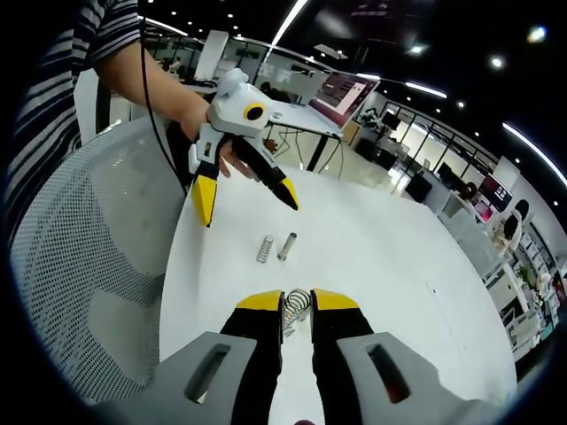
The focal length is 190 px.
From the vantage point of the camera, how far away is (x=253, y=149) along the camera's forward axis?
0.248m

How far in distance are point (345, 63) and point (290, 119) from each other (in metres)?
5.868

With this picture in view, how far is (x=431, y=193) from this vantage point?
12.062 feet

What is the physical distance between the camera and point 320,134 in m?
0.576

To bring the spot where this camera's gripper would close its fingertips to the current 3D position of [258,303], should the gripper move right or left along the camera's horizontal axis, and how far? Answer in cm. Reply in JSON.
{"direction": "left", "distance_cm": 2.1}

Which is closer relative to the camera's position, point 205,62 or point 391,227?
point 391,227

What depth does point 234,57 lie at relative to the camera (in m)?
3.936

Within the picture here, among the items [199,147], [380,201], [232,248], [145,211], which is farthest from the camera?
[380,201]

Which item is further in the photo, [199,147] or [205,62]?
[205,62]

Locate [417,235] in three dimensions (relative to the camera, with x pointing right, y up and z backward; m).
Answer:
(0.467, -0.096, -0.577)

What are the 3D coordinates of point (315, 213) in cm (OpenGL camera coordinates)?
(5.9, -0.9, -44.8)

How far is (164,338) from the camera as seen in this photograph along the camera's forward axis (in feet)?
0.461

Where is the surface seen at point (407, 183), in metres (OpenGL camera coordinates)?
(3.081, 0.701, -4.290)

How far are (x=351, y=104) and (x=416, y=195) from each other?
450.0 cm

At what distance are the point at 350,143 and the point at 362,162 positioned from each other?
73.2 cm

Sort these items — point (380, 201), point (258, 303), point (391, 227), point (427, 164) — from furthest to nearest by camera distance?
point (427, 164) > point (380, 201) > point (391, 227) > point (258, 303)

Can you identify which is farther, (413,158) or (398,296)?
(413,158)

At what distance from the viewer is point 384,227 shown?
524mm

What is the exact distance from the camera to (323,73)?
454.7 centimetres

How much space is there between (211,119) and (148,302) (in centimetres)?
26.1

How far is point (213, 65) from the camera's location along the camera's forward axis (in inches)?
144.05

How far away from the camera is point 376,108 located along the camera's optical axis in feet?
16.021

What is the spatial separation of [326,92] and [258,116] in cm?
64.7

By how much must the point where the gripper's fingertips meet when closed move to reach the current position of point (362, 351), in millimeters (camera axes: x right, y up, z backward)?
(20, 14, 79)

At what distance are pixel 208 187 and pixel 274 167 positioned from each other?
0.361 feet

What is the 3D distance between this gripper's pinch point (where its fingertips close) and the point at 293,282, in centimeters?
16.0

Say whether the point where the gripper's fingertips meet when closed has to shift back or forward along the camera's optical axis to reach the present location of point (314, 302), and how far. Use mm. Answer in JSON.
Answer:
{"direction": "back", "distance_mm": 33}
